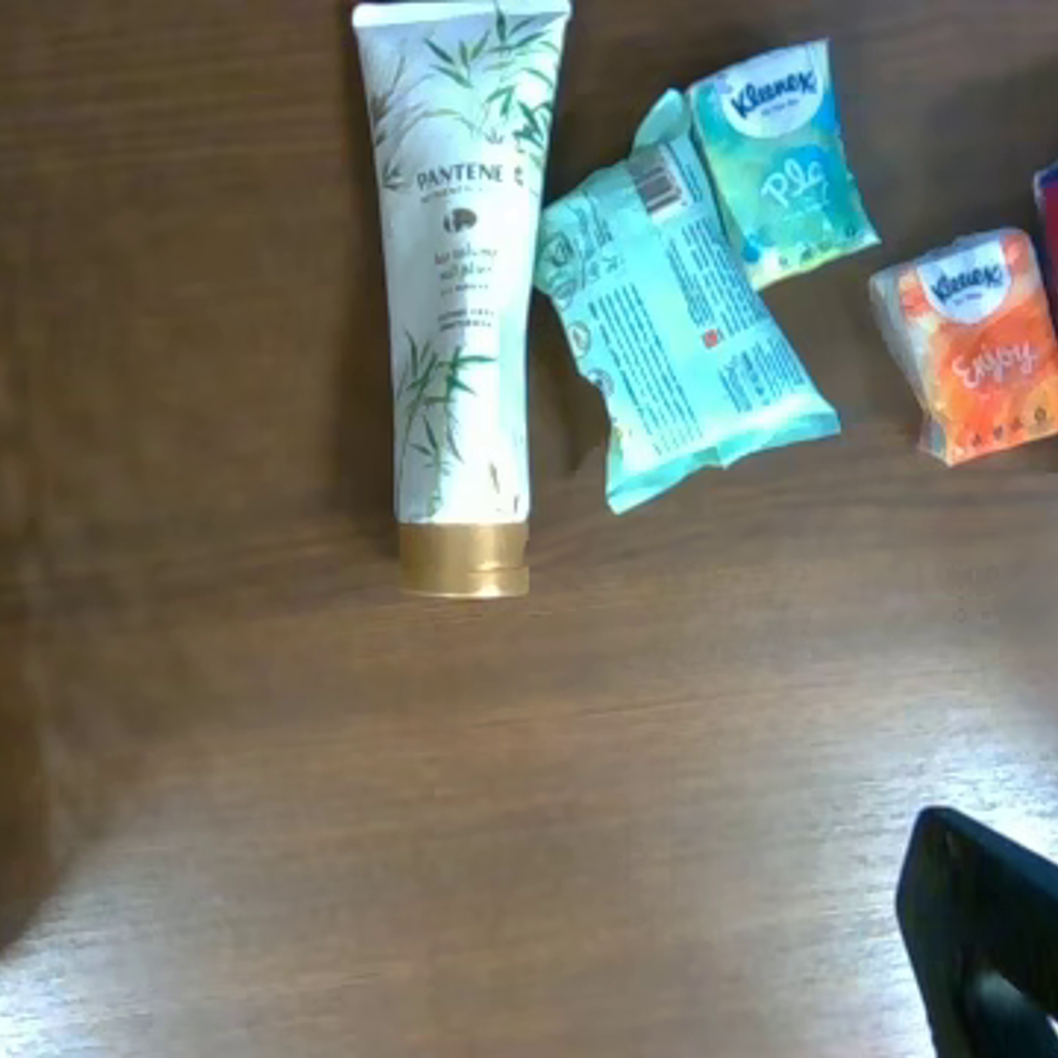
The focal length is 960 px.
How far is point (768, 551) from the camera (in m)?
0.38
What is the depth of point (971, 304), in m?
0.34
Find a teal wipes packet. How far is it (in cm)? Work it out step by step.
Location: (686, 357)
Edge pixels: (614, 167), (725, 465)
Size in the image = √((725 − 614)² + (465 − 167)²) = 318 px
Actual size ≈ 11.0 cm
Depth = focal length × actual size ÷ size in the image = 960 × 11.0 ÷ 318 = 33.2 cm
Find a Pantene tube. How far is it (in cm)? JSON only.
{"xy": [456, 57], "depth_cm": 32.9}
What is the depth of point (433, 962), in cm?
40.6
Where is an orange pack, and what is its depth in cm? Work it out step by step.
Location: (959, 298)
Edge pixels: (946, 249), (1002, 447)
Size in the image = √((1002 − 946)² + (447 − 249)²) = 206 px
Actual size ≈ 7.4 cm
Depth = focal length × actual size ÷ size in the image = 960 × 7.4 ÷ 206 = 34.5 cm
